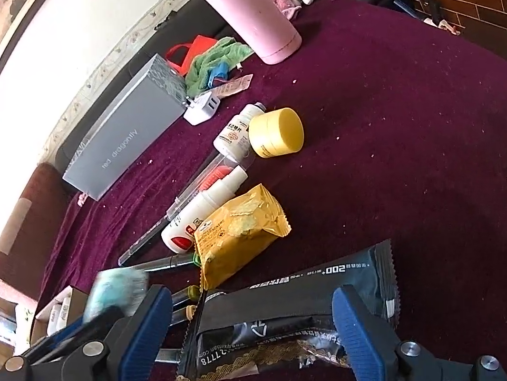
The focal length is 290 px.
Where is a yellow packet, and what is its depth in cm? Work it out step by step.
Pixel: (250, 220)
Edges: (200, 260), (278, 202)
Apparent size = sqrt((278 - 200)^2 + (260 - 202)^2) = 97 px
True size ≈ 6.9 cm
Depth = focal length * true size / apparent size = 290 * 6.9 / 97 = 20.6 cm
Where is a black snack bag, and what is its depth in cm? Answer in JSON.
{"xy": [279, 321], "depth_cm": 13.6}
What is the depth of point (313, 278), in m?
0.15
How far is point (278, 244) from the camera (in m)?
0.21
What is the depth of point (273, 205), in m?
0.21
